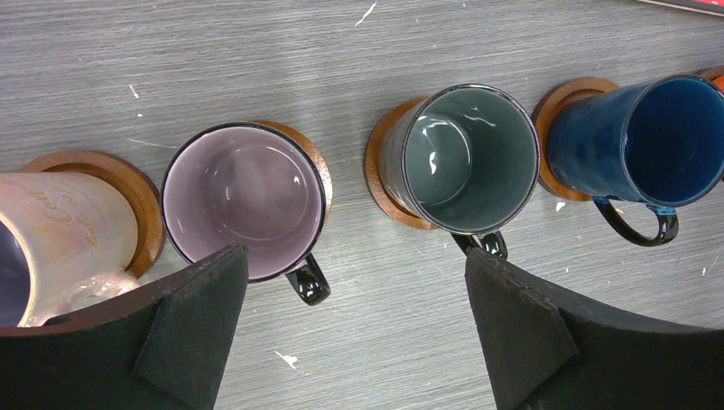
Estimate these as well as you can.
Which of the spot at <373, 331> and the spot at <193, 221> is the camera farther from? The spot at <373, 331>
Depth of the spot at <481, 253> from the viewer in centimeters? 13.2 centimetres
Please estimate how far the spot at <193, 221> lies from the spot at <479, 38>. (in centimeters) 26.7 centimetres
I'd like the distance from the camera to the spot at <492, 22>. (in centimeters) 30.9 centimetres
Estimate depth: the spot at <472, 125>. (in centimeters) 27.8 centimetres
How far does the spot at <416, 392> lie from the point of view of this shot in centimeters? 33.7 centimetres
